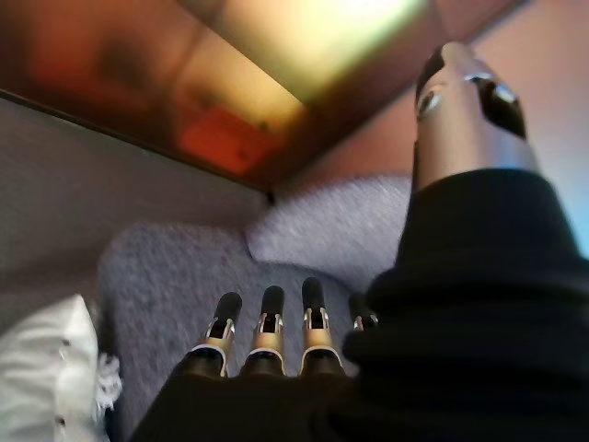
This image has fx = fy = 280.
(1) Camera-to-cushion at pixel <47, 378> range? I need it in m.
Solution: From the lens, the cushion at pixel <47, 378> is about 0.283 metres away.
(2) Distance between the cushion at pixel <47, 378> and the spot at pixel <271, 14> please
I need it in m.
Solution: The segment joining the cushion at pixel <47, 378> and the spot at pixel <271, 14> has a length of 0.795 metres.
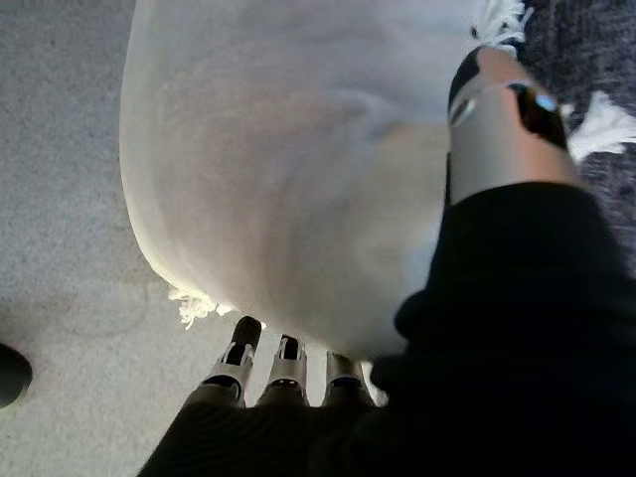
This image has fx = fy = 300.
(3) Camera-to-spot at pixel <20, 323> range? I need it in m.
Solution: From the lens, the spot at pixel <20, 323> is about 0.314 metres away.
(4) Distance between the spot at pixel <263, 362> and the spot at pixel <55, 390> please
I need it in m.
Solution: The segment joining the spot at pixel <263, 362> and the spot at pixel <55, 390> has a length of 0.232 metres.
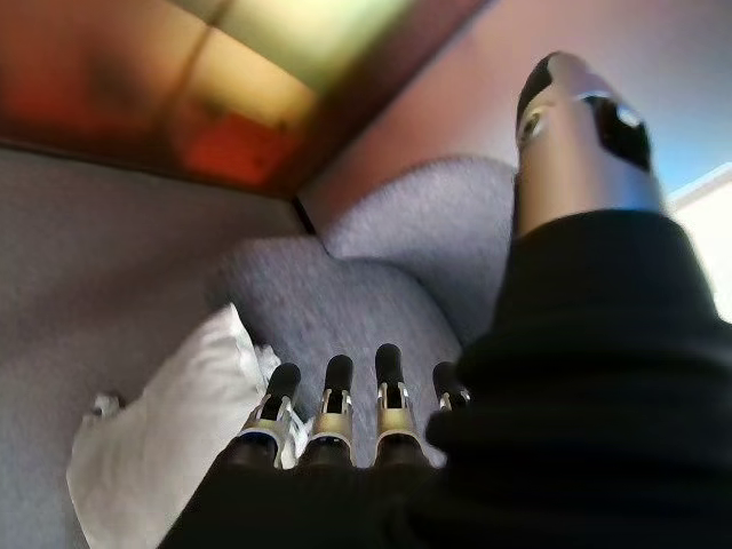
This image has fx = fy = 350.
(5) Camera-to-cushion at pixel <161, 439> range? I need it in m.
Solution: From the lens, the cushion at pixel <161, 439> is about 0.421 metres away.
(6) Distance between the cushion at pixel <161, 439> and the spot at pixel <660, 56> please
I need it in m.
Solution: The segment joining the cushion at pixel <161, 439> and the spot at pixel <660, 56> has a length of 1.272 metres.
